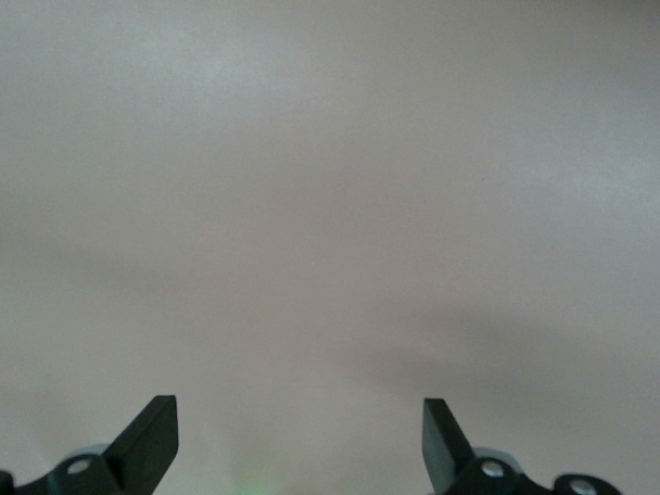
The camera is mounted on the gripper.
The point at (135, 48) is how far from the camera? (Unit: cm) approx. 53.1 cm
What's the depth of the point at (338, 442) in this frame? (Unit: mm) approx. 617 mm
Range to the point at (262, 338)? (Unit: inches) approx. 23.4 in
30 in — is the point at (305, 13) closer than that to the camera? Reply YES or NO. YES
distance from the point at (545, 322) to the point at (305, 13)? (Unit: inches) approx. 19.9 in
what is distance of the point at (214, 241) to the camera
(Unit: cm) approx. 57.1 cm
